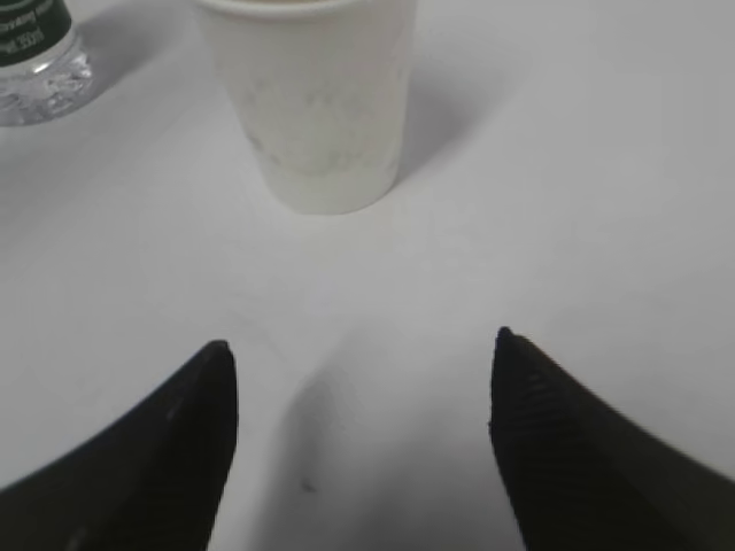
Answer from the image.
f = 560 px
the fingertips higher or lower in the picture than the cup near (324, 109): lower
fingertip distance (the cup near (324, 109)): 0.078 m
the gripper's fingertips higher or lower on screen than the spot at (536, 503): higher
